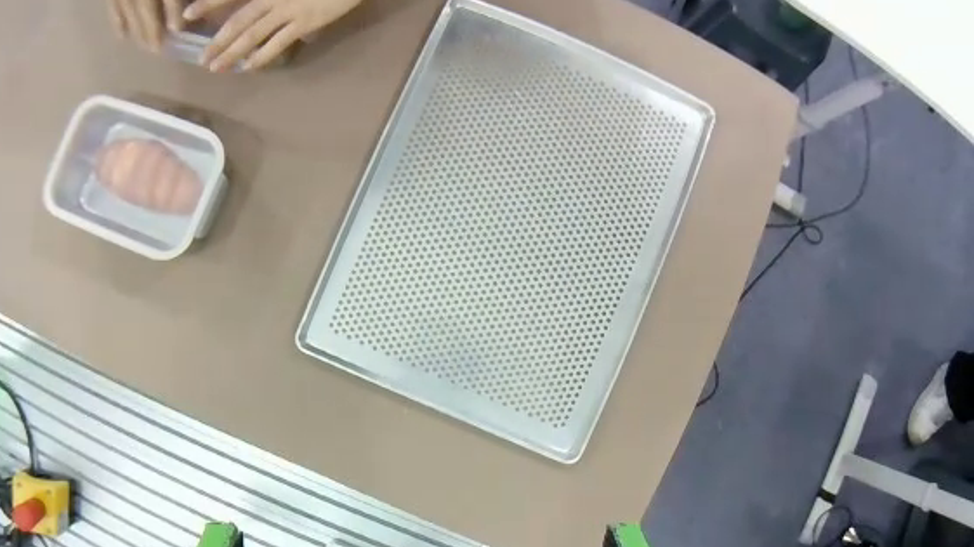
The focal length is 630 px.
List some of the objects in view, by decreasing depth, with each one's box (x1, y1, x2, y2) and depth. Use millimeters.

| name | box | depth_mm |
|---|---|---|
| white shoe | [906, 363, 955, 446] | 1375 |
| croissant | [95, 139, 201, 215] | 576 |

